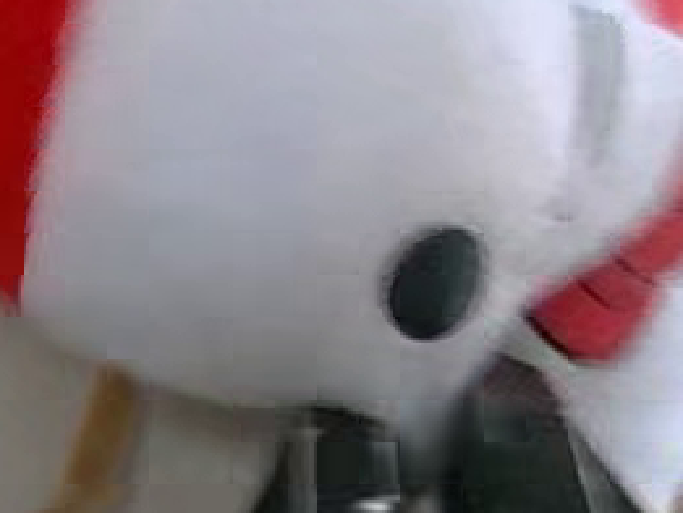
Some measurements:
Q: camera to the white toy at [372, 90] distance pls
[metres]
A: Maybe 0.084m.
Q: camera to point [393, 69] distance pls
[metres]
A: Maybe 0.084m.
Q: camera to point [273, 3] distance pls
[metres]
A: Maybe 0.082m.
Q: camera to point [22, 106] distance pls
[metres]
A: Maybe 0.084m.
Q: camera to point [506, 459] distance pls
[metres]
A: Maybe 0.077m.
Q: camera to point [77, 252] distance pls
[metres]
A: Maybe 0.085m.
